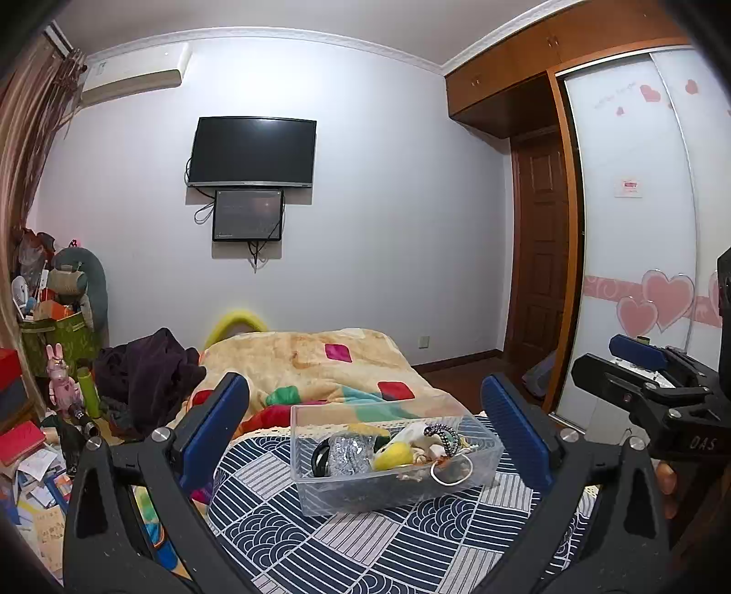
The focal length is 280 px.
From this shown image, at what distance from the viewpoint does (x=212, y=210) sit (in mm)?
1378

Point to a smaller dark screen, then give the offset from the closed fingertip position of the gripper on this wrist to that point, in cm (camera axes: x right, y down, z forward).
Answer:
[248, 216], offset (-64.2, -46.7, 126.7)

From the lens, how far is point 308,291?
167.4cm

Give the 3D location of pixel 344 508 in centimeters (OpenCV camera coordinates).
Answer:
(-2.5, 24.2, 25.2)

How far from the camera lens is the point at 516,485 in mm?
284

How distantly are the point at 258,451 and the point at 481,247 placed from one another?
86.46 inches

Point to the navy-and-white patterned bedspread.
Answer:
(366, 548)

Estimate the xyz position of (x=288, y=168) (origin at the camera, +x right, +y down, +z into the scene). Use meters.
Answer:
(-0.439, -0.720, 1.442)

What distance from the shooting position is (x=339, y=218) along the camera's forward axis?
1.670 metres

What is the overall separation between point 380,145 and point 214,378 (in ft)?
5.502

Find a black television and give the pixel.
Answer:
[252,152]

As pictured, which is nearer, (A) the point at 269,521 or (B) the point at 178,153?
(A) the point at 269,521

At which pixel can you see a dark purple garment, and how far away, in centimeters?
(151, 370), 58.9 centimeters

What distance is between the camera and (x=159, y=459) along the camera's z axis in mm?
52

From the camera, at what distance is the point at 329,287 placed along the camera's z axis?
1718 millimetres

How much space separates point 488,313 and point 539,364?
733mm

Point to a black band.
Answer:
[320, 455]

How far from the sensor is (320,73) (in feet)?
4.745

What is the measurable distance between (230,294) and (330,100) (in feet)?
4.534

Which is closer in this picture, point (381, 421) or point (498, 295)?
point (381, 421)

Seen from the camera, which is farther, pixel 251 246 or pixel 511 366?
pixel 511 366

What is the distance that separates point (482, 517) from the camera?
239mm

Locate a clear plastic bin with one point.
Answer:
(320, 491)
